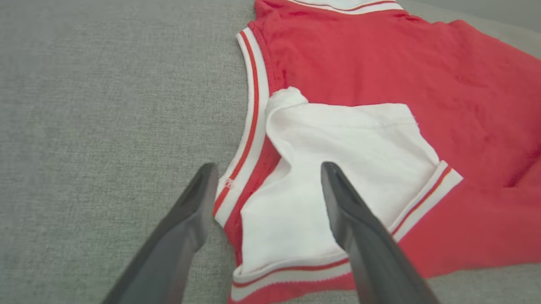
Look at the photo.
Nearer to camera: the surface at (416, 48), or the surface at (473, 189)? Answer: the surface at (473, 189)
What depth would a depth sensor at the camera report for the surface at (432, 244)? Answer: 15.9 cm
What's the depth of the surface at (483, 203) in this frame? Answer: 18.4 cm
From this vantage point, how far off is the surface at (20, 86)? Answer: 16.5 cm
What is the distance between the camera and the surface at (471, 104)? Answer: 23.4 cm
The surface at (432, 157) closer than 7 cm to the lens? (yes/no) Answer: no
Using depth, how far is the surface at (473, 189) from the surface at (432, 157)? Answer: 4.4 cm
